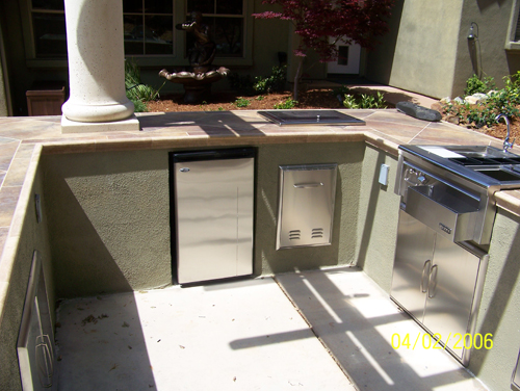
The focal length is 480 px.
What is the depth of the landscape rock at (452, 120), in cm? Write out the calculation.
Endpoints: (443, 118), (459, 122)
Physical size ~ 25.0 cm
Apparent size = sqrt((459 - 443)**2 + (122 - 118)**2) = 16 px
Depth = focal length * physical size / apparent size = 480 * 25.0 / 16 = 750.0 cm
